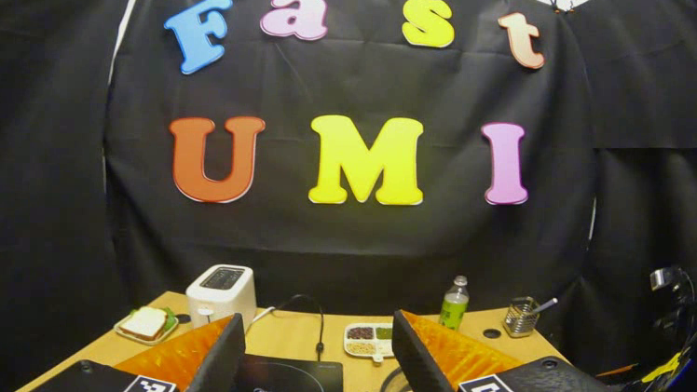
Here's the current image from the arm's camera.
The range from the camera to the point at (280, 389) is 407 mm.
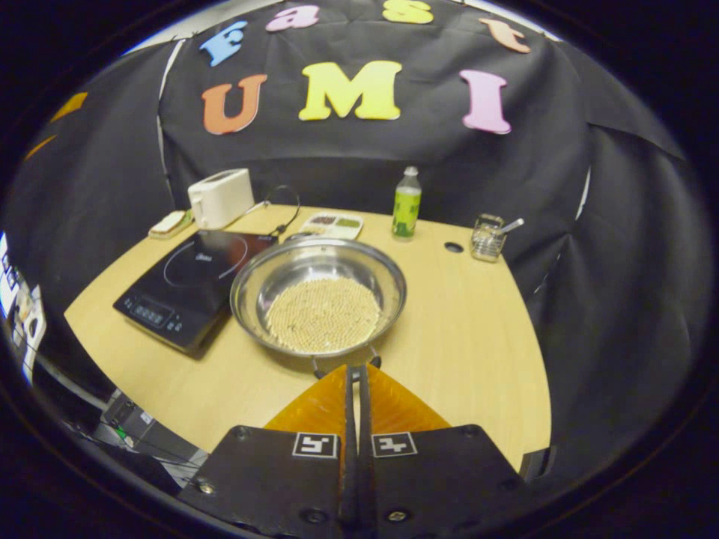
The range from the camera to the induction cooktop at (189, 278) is 370 mm.
